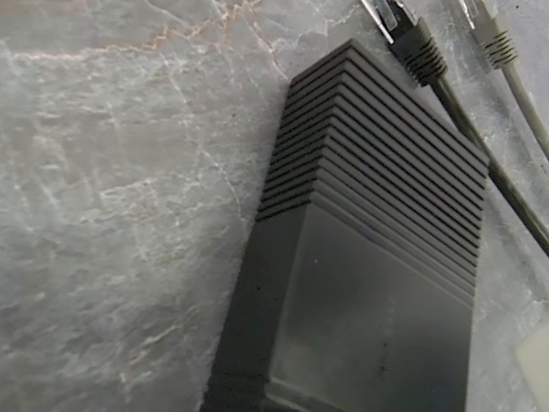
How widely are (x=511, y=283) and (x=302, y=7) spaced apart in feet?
0.455

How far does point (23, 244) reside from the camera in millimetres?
96

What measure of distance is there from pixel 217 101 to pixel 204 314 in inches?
2.22

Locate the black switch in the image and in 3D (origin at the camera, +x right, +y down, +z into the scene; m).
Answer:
(372,236), at (0.024, 0.007, 0.117)

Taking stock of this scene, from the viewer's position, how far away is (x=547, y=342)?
79mm

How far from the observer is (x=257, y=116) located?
14.2cm

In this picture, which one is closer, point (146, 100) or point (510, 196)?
point (146, 100)

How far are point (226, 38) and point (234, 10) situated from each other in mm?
11

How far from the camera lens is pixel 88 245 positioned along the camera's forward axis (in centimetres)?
10.4

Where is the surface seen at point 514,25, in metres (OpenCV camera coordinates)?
(0.132, -0.093, 0.266)

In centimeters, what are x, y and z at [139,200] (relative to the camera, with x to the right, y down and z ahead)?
(-3.3, -0.1, 11.3)

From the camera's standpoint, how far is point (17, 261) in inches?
3.72

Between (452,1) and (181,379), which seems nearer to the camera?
(181,379)

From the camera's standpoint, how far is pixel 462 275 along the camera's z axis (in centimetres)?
13.4

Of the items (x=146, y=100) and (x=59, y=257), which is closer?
(x=59, y=257)

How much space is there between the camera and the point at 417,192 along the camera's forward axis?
131mm

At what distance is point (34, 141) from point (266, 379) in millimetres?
70

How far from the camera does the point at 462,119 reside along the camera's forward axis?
0.194 metres
